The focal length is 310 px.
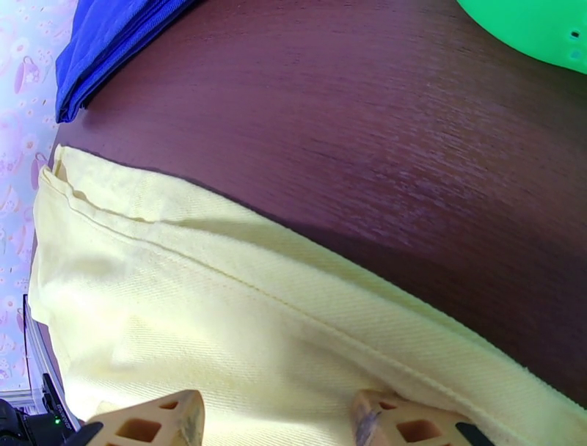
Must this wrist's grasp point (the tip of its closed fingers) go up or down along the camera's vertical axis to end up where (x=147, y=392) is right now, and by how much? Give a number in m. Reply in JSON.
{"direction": "down", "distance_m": 0.026}

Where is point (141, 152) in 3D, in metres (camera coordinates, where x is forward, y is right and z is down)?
(0.176, -0.095, -0.058)

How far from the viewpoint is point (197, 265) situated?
0.126 meters

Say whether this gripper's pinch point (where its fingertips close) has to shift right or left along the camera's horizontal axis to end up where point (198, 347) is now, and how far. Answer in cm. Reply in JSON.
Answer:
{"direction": "left", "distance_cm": 4.1}

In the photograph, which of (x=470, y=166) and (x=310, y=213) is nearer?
(x=470, y=166)

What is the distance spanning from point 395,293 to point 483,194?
0.138 ft

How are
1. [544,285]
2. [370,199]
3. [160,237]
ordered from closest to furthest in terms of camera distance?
1. [544,285]
2. [370,199]
3. [160,237]

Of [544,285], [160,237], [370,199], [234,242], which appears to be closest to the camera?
[544,285]

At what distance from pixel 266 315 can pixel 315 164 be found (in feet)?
0.186

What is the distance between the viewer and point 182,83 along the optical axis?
0.530 feet

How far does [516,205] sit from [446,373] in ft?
0.178

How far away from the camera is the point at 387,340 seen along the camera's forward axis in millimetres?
86

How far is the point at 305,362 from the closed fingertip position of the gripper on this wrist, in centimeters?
1.3

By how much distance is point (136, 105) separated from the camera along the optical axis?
0.191 meters

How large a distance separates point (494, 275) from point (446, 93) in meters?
0.061

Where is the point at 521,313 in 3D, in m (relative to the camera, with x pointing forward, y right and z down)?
(0.069, 0.069, 0.021)

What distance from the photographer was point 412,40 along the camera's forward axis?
0.298 feet

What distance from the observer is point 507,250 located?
74 mm

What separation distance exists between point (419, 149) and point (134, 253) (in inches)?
5.63

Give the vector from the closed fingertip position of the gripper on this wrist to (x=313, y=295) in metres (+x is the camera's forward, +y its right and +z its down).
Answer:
(0.011, 0.006, -0.032)

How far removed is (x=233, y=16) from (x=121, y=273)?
0.165 m

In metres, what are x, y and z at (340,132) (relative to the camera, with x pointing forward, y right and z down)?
(0.105, 0.019, -0.040)

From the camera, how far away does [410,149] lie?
3.62 inches

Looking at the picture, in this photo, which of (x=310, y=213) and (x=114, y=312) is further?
(x=114, y=312)

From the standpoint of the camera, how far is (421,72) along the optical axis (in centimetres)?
8.9

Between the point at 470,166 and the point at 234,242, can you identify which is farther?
the point at 234,242

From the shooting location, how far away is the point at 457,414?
6.5cm
